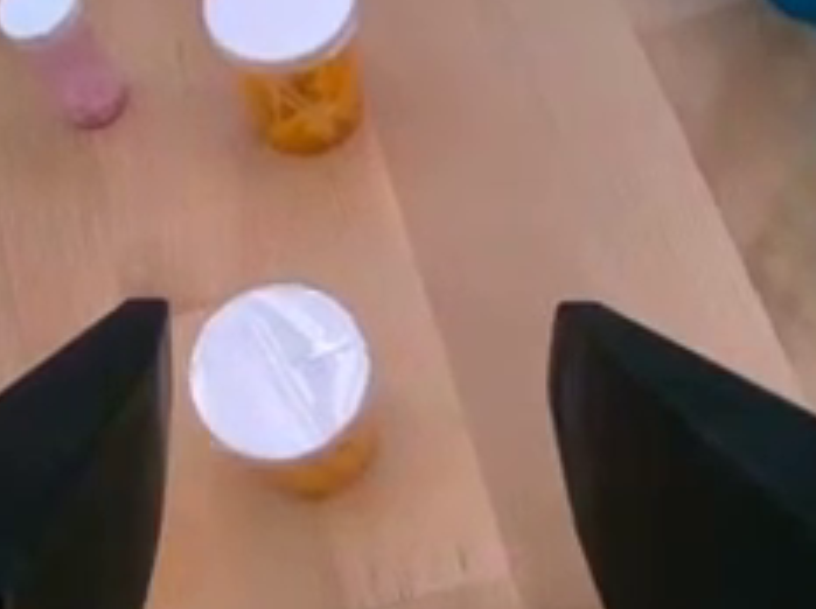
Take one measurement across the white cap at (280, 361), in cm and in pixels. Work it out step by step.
Real span ≈ 4.4 cm
Edges: (280, 285), (280, 460)
Span in the image = 460 - 285 = 175 px
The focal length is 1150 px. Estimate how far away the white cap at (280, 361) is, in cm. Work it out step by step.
Distance from the camera = focal length · real span / span in the image = 1150 · 4.4 / 175 = 28.9 cm
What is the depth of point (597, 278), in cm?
35.0
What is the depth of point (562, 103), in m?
0.379
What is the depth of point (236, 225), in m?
0.378
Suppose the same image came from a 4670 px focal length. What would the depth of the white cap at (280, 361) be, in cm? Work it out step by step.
Distance from the camera = focal length · real span / span in the image = 4670 · 4.4 / 175 = 117.4 cm
